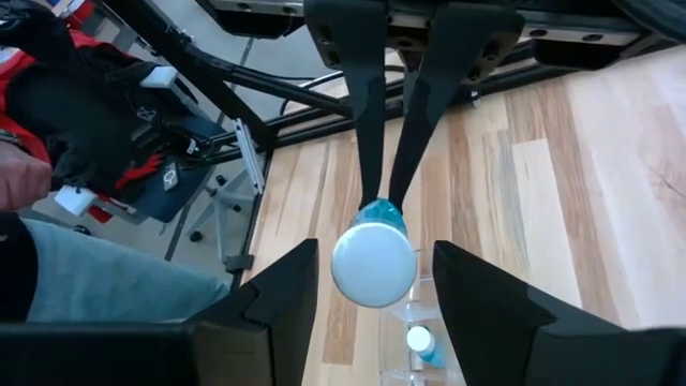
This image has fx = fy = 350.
Depth estimate for the spot at pixel <342, 344>, please. Give it in centimeters. Leave out the unit.
Answer:
46.2
how far away is the spot at pixel <133, 161> from the camera in this shot
Give it in centimeters. Leave out the unit.
Answer:
164.6
The spot at pixel <342, 344> from the spot at pixel <245, 143>, distance? Give it in centimeters. Leave out the unit.
Answer:
41.5
The spot at pixel <566, 79> is how far from the camera? Give it in centimeters. Leave out the unit.
Answer:
49.6
How far from the camera would you say the spot at pixel <338, 337> is? Give it in centimeters. Leave out the unit.
Answer:
47.0
Can you tell how far the spot at pixel <245, 143> is from the camera? Give it in centimeters. Leave out the unit.
Answer:
67.6
When you look at this photo, can you tell me which of the two, the spot at pixel <293, 116> or the spot at pixel <594, 161>, is positioned farther away from the camera that took it?
Answer:
spot at pixel <293, 116>
